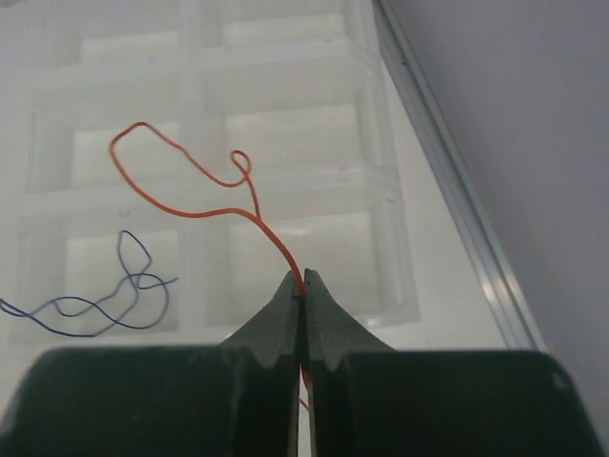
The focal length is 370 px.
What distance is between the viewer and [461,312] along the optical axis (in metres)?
0.343

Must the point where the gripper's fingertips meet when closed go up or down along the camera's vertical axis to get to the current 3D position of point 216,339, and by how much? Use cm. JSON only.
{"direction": "down", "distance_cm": 6.0}

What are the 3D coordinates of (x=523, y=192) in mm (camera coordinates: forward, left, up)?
(330, -195, 37)

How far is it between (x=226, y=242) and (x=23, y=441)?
34.0 centimetres

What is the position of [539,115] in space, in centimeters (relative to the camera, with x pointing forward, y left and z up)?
(28.5, -18.1, 9.1)

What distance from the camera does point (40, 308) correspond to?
35.4cm

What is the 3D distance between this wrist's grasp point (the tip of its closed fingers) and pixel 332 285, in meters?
0.209

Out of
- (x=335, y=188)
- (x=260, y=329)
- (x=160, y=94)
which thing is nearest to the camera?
(x=260, y=329)

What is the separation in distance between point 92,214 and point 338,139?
0.243 meters

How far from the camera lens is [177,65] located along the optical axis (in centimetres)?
33.5

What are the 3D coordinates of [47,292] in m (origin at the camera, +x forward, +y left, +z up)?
(0.349, 0.245, -0.056)

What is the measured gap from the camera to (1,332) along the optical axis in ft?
1.168

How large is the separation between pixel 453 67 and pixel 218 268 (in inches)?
12.30

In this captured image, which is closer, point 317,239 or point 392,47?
point 317,239

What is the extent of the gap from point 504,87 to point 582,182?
0.346 feet

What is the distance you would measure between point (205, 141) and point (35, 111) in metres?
0.192

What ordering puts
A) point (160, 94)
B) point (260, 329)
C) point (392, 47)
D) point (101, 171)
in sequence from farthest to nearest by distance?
point (392, 47) → point (101, 171) → point (160, 94) → point (260, 329)

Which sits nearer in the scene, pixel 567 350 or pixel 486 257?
pixel 567 350

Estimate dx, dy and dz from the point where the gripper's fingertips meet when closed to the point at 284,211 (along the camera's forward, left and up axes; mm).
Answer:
(202, 18, 38)

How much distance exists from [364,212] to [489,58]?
17.4 centimetres

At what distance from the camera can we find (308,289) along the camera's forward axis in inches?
4.69

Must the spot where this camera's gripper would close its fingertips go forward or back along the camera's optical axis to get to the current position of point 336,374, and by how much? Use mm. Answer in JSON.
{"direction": "back", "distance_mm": 109}

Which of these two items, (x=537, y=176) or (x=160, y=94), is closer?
(x=537, y=176)

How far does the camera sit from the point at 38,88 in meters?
0.350

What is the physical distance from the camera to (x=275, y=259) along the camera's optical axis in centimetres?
36.2

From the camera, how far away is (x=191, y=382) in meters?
0.032

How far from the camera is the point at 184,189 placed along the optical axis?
30.2cm
